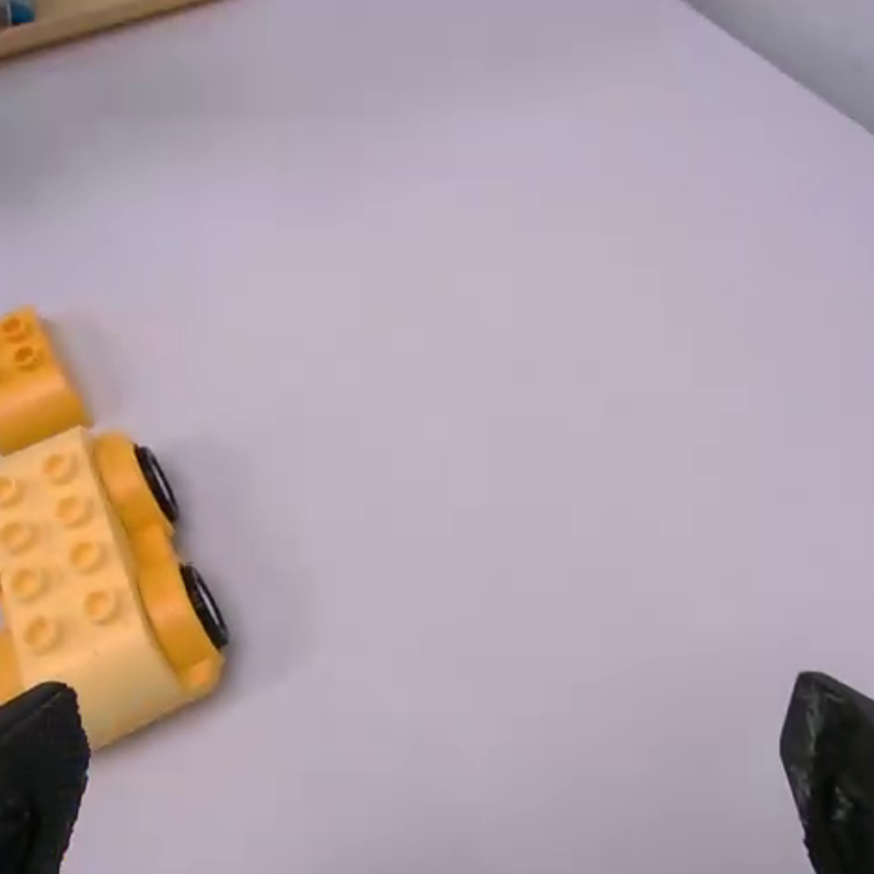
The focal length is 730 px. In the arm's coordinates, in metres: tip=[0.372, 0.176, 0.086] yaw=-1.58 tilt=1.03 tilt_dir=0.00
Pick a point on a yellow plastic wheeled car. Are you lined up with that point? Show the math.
Yellow plastic wheeled car: at (73, 568)
Spot straight below the gripper: (438, 826)
Gap right in the picture: about -0.099 m
Gap up in the picture: about 0.059 m
Picture right, in the arm's axes = (cos(yaw), sin(yaw)) = (cos(-1.58), sin(-1.58)) = (-0.009, -1.000)
Picture up, in the arm's axes = (-sin(yaw), cos(yaw)) = (1.000, -0.009)
Move = gap right * picture right + gap up * picture up = -0.099 * (-0.009, -1.000) + 0.059 * (1.000, -0.009) = (0.060, 0.098) m
Target = tip + move = (0.372, 0.176) + (0.060, 0.098) = (0.432, 0.274) m
Distance to move = sqrt(0.060^2 + 0.098^2) = 0.115 m
Lined up (within 0.02 m)? 0.115 >= 0.02, so no
